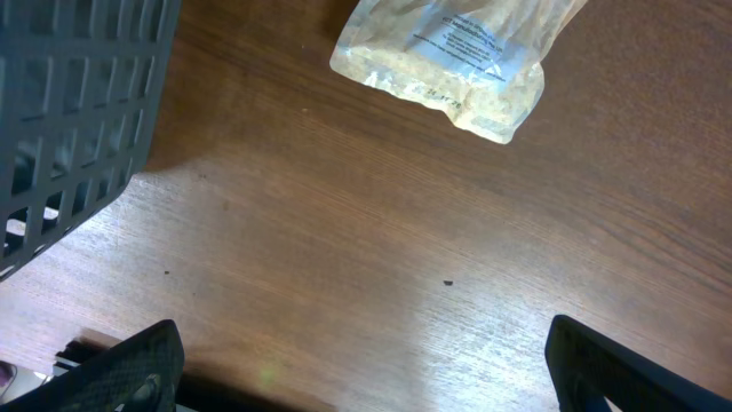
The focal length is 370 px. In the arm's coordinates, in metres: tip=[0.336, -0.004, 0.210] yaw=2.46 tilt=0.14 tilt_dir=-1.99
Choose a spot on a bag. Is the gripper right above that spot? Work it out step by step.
Bag: pixel (451, 53)
Going straight down, the gripper lands at: (377, 163)
Gap right in the image ≈ 0.047 m
Gap up in the image ≈ 0.082 m
Image right, in the arm's axes = (cos(yaw), sin(yaw)) = (cos(2.46), sin(2.46)) = (-0.777, 0.630)
Image up, in the arm's axes = (-sin(yaw), cos(yaw)) = (-0.630, -0.777)
Move = gap right × image right + gap up × image up = 0.047 × (-0.777, 0.630) + 0.082 × (-0.630, -0.777) = (-0.088, -0.034) m
Target = tip + move = (0.336, -0.004) + (-0.088, -0.034) = (0.248, -0.038) m
Length of the move = √((-0.088)² + (-0.034)²) = 0.094 m
Lined up (within 0.02 m)? 0.094 ≥ 0.02, so no
